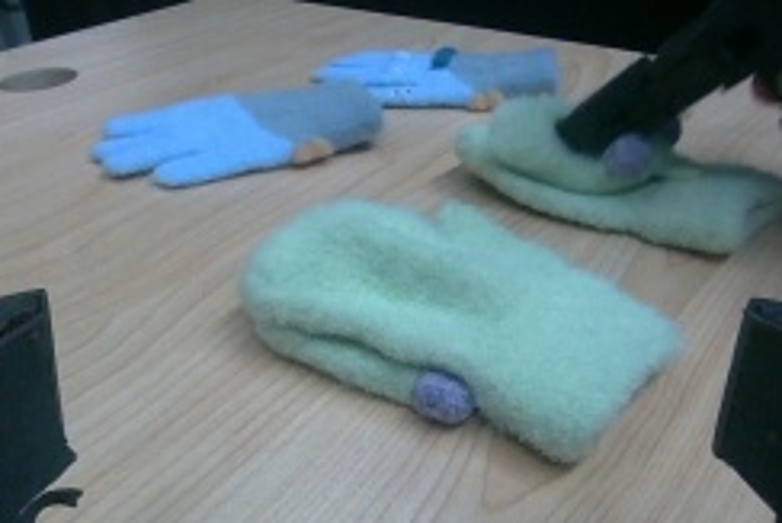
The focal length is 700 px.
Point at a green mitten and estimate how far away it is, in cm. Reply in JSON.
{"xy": [431, 306], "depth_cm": 19.1}
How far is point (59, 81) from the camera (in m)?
0.443
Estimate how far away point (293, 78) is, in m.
0.425
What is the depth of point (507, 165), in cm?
27.4
